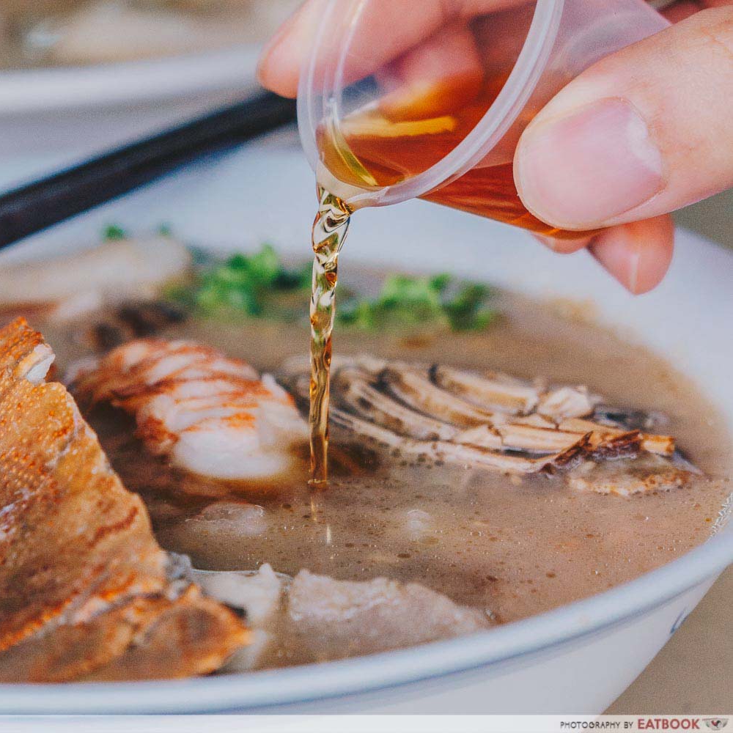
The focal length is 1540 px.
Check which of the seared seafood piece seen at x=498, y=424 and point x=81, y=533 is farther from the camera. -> seared seafood piece seen at x=498, y=424
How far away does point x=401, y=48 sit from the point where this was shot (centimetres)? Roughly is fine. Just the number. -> 23
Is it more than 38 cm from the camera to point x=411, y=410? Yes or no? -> no
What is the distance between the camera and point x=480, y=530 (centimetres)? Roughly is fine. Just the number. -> 21
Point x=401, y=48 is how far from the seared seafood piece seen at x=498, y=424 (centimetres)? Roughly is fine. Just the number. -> 6
